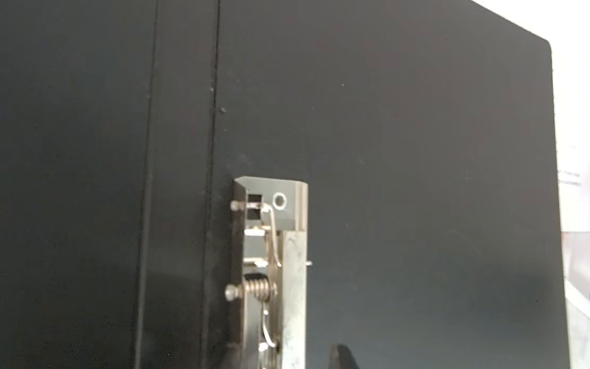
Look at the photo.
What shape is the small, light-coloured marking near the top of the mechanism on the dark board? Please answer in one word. Circle
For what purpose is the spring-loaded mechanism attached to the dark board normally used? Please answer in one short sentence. It is normally used to hold papers in place.
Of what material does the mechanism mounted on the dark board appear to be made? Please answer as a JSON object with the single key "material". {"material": "metal"}
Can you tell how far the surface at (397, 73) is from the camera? 16.2 centimetres
